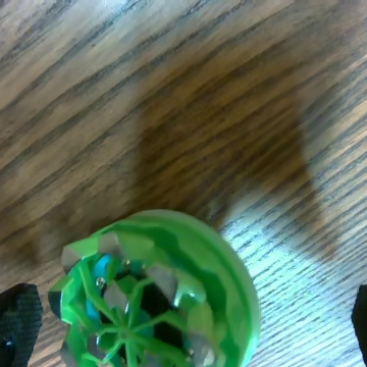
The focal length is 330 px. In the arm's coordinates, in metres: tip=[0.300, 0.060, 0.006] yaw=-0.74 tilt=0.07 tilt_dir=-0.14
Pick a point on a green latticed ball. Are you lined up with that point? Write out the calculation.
Green latticed ball: at (160, 291)
Spot straight below the gripper: (188, 268)
Gap right in the image ≈ -0.008 m
Gap up in the image ≈ 0.017 m (as if seen from straight overhead; perspective puts the point's pixel below the landing spot)
Image right, in the arm's axes = (cos(yaw), sin(yaw)) = (cos(-0.74), sin(-0.74)) = (0.738, -0.674)
Image up, in the arm's axes = (-sin(yaw), cos(yaw)) = (0.674, 0.738)
Move = gap right × image right + gap up × image up = -0.008 × (0.738, -0.674) + 0.017 × (0.674, 0.738) = (0.006, 0.018) m
New position = tip + move = (0.300, 0.060) + (0.006, 0.018) = (0.306, 0.078) m
Length of the move = √(0.006² + 0.018²) = 0.019 m
Lined up (within 0.02 m)? 0.019 < 0.02, so yes
